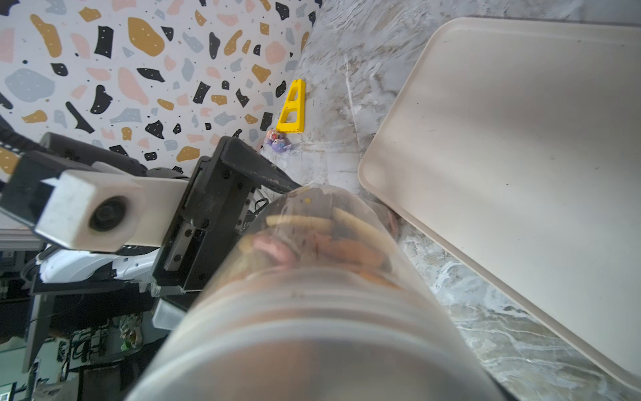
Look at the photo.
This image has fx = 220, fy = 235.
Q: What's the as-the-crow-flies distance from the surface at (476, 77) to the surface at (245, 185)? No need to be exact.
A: ~34 centimeters
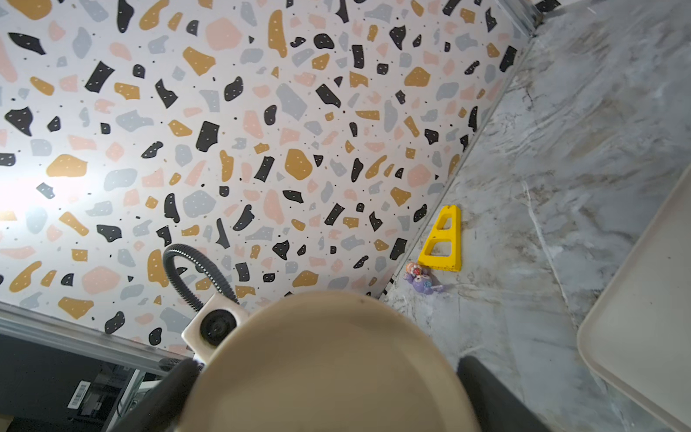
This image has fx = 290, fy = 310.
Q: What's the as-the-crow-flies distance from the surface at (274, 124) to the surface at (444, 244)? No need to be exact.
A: ~41 centimeters
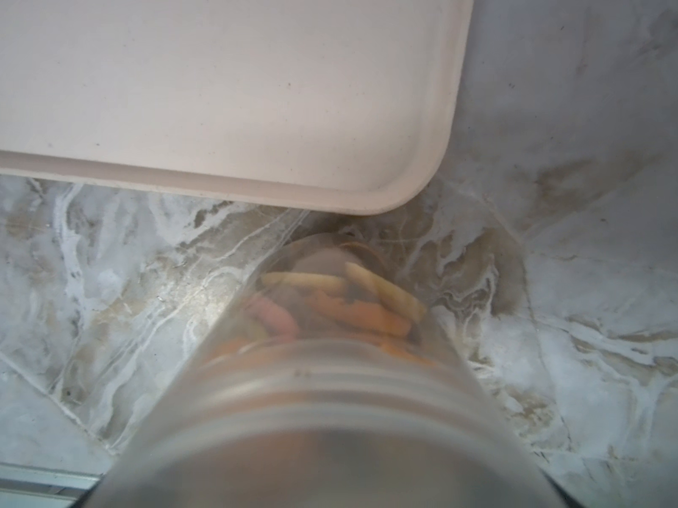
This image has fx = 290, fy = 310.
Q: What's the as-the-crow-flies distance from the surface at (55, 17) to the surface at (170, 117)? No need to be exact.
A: ~6 centimeters
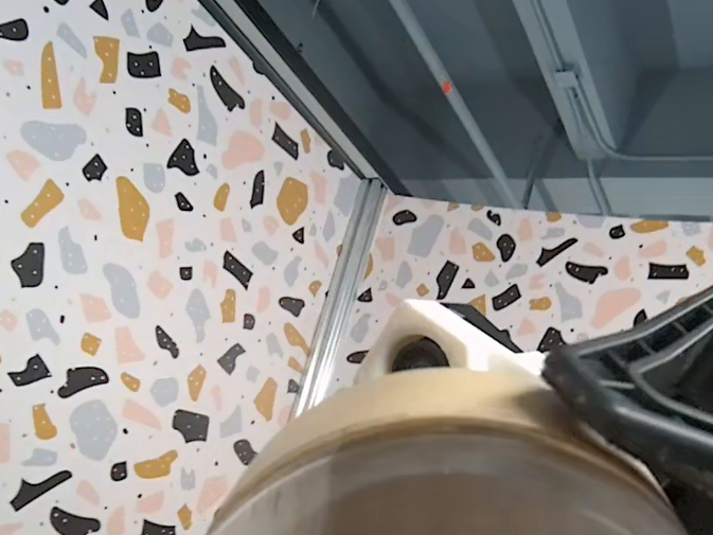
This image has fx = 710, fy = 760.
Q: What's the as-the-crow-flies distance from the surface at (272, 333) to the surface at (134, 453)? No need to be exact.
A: ~24 centimeters
